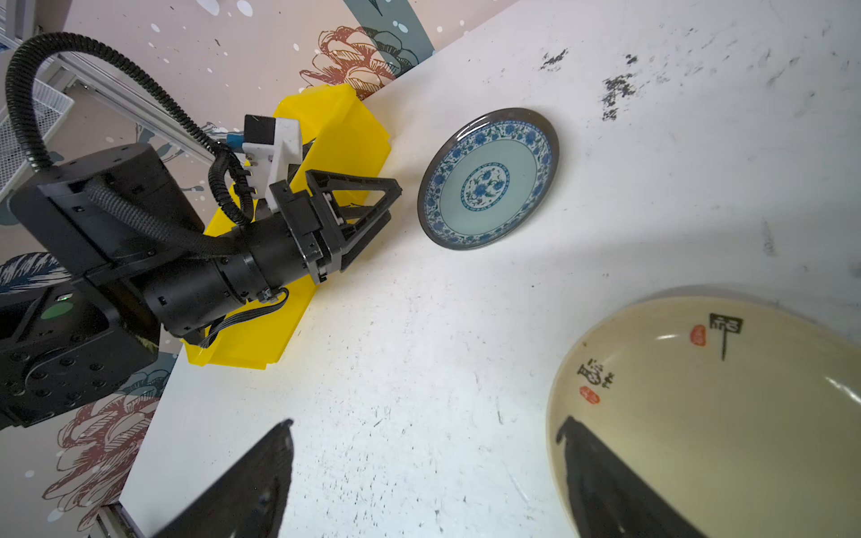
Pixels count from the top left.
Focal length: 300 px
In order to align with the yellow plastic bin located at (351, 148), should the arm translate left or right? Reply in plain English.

Aligning the TCP with the yellow plastic bin located at (351, 148) requires a shift to the left.

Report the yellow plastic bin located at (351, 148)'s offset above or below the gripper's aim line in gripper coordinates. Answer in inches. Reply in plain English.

For the arm to point straight at the yellow plastic bin located at (351, 148), its up/down shift in the gripper frame is 1.5 inches up.

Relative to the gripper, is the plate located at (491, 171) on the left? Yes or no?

No

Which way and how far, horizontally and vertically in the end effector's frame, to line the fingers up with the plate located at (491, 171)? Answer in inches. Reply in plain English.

The in-plane displacement from the gripper axis to the plate located at (491, 171) amounts to 2.5 inches right and 1.2 inches up.

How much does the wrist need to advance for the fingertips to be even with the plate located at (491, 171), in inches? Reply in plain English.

For the fingertips to be even with the plate located at (491, 171), the arm must advance 10.2 inches.

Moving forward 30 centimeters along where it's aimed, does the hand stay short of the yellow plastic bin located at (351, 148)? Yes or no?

Yes

